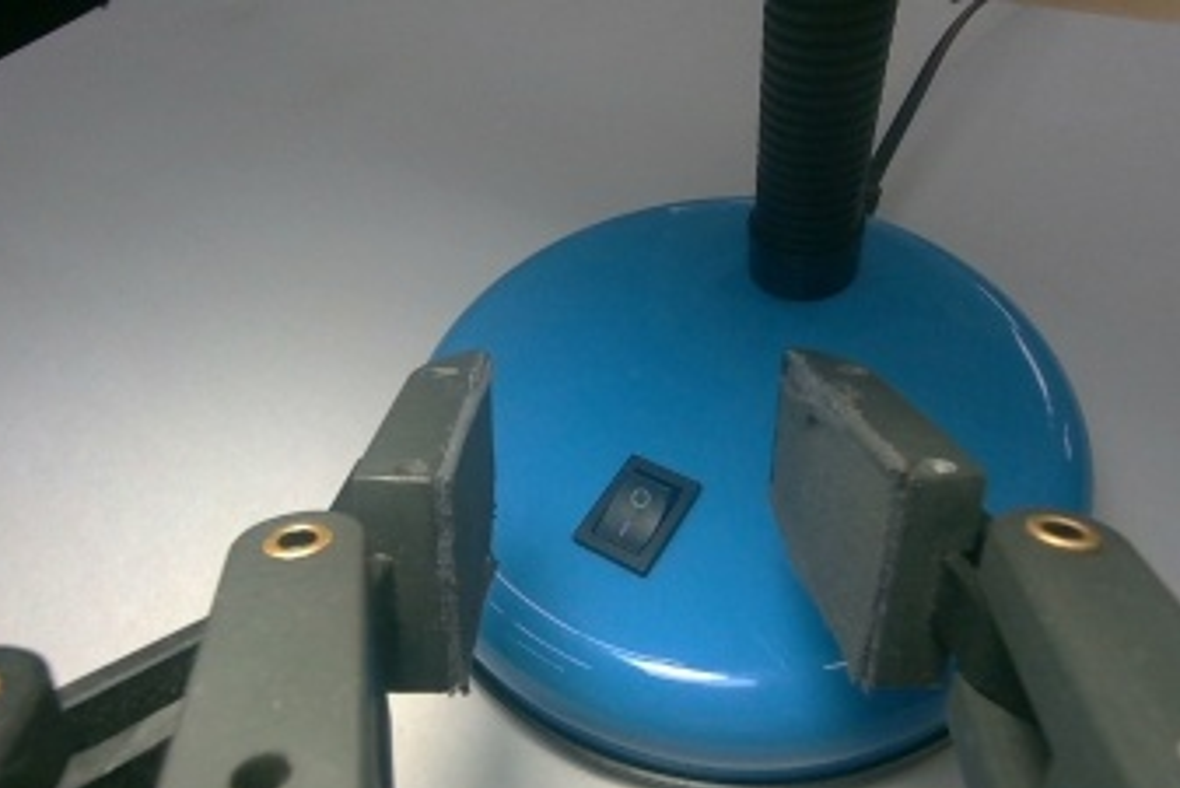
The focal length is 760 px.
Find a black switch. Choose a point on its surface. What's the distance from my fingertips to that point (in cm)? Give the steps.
Where the fingertips would meet: at (640, 464), depth ≈ 11.2 cm
Black switch: at (635, 516), depth ≈ 13.6 cm
Ahead = object depth − fingertip depth = 13.6 − 11.2 = 2.4 cm
Right of the fingertips ≈ 0.1 cm
Down from the fingertips ≈ 1.1 cm
Total distance = √(ahead² + right² + down²) = √(2.4² + 0.1² + 1.1²) = 2.6 cm
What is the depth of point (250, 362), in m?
0.212
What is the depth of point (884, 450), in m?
0.078
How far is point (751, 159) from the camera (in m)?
0.240
